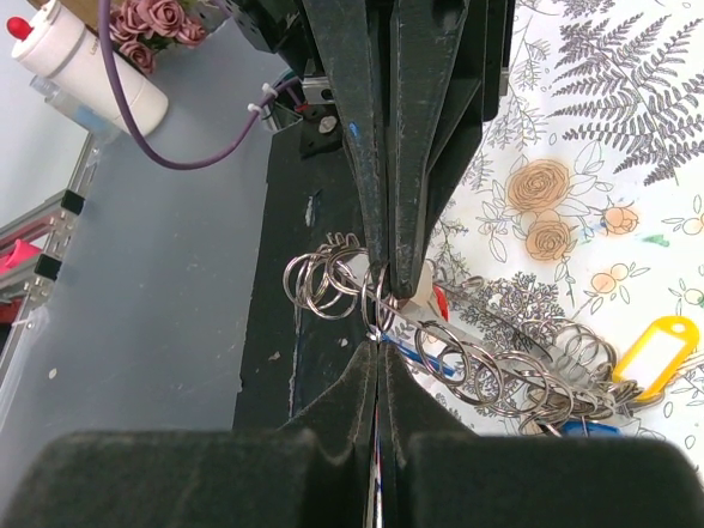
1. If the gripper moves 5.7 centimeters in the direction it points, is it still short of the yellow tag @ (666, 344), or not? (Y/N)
N
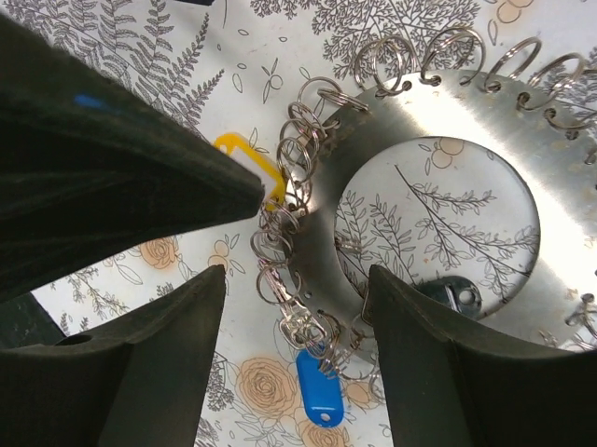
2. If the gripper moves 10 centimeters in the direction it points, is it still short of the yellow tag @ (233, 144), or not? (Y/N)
N
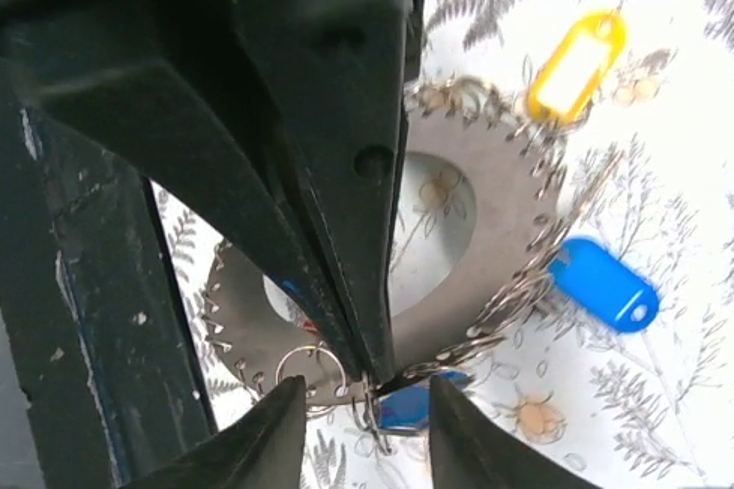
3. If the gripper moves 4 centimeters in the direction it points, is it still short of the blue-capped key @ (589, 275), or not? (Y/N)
Y
